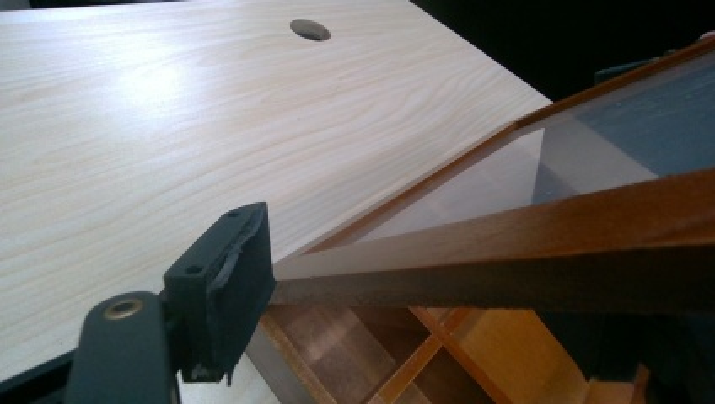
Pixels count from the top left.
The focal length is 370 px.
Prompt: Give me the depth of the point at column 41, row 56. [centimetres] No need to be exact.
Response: 28 centimetres.

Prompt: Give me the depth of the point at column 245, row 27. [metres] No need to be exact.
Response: 0.40 metres.

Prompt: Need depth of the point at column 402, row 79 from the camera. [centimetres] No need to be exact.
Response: 43 centimetres.

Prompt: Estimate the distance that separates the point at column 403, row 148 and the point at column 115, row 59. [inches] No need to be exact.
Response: 10 inches.

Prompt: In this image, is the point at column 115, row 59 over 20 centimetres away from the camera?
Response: Yes.

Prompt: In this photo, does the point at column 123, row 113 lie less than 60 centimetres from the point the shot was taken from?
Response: Yes.

